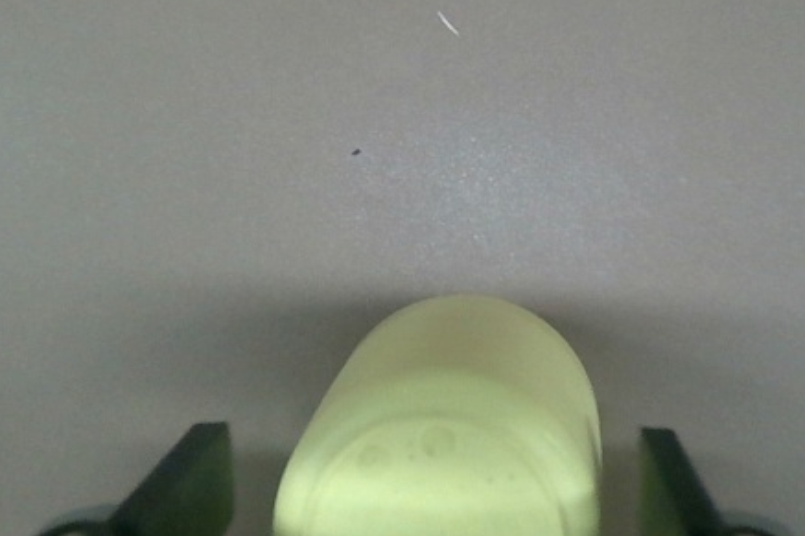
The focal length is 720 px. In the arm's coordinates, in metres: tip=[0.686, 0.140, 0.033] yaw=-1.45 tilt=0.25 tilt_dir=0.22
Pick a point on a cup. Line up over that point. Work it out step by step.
Cup: at (441, 472)
Going straight down, the gripper lands at: (442, 448)
Gap right in the image ~ 0.004 m
Gap up in the image ~ 0.007 m (measured in the arm's xy plane; from this camera angle, the point appears below the landing spot)
Image right, in the arm's axes = (cos(yaw), sin(yaw)) = (cos(-1.45), sin(-1.45)) = (0.121, -0.993)
Image up, in the arm's axes = (-sin(yaw), cos(yaw)) = (0.993, 0.121)
Move = gap right * image right + gap up * image up = 0.004 * (0.121, -0.993) + 0.007 * (0.993, 0.121) = (0.007, -0.003) m
Target = tip + move = (0.686, 0.140) + (0.007, -0.003) = (0.693, 0.137) m
Distance to move = sqrt(0.007**2 + (-0.003)**2) = 0.008 m
Lined up before the move (within 0.02 m)? 0.008 < 0.02, so yes
